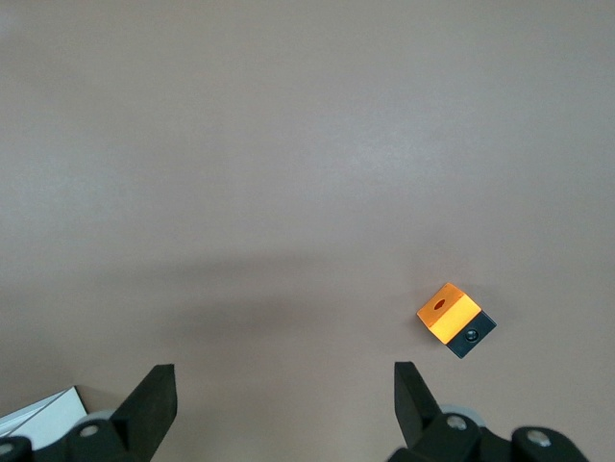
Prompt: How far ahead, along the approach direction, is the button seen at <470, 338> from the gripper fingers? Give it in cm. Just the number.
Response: 34.1

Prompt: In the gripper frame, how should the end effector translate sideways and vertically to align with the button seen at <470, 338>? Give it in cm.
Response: 23.9 right / 12.9 down

